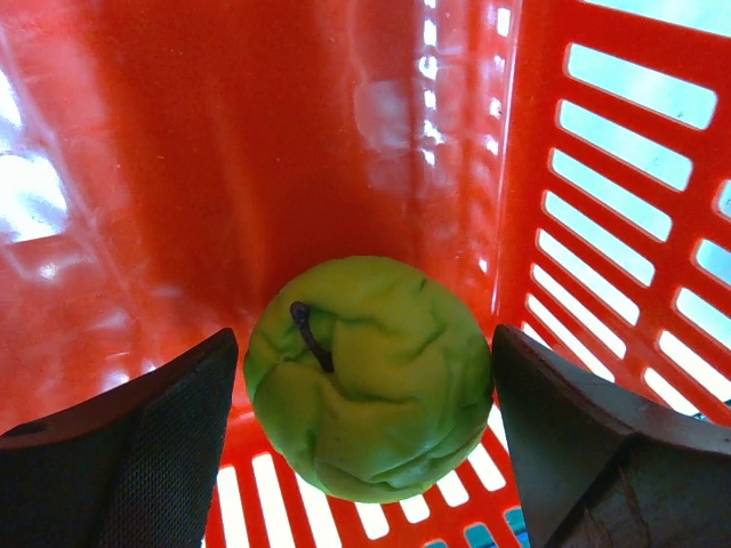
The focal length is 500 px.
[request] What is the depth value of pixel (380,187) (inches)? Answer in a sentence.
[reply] From the lens, pixel (380,187) is about 5.9 in away.
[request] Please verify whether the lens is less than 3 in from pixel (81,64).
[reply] No
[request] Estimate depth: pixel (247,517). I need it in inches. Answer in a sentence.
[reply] The range from the camera to pixel (247,517) is 6.5 in.
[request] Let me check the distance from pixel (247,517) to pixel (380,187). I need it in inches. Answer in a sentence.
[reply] A straight line from pixel (247,517) to pixel (380,187) would be 4.7 in long.
